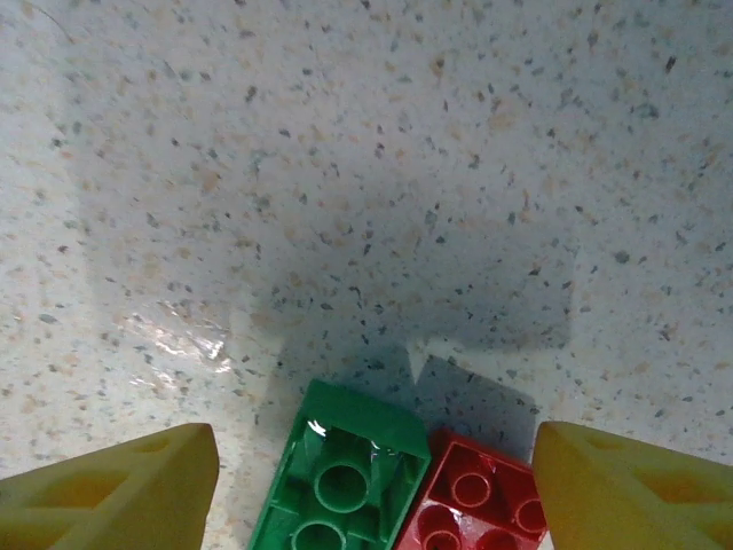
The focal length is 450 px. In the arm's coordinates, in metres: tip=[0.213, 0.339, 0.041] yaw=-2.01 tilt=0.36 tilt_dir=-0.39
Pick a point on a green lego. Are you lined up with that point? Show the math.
Green lego: pixel (355, 461)
Where the gripper would land: (375, 425)
Offset right in the picture ≈ -0.004 m
Offset up in the picture ≈ -0.008 m
Picture right, in the arm's axes = (cos(yaw), sin(yaw)) = (cos(-2.01), sin(-2.01)) = (-0.425, -0.905)
Picture up, in the arm's axes = (-sin(yaw), cos(yaw)) = (0.905, -0.425)
Move = offset right × picture right + offset up × picture up = -0.004 × (-0.425, -0.905) + (-0.008) × (0.905, -0.425) = (-0.006, 0.007) m
New position = tip + move = (0.213, 0.339) + (-0.006, 0.007) = (0.207, 0.346) m
Length of the move = √((-0.006)² + 0.007²) = 0.009 m
Lined up (within 0.02 m)? 0.009 < 0.02, so yes
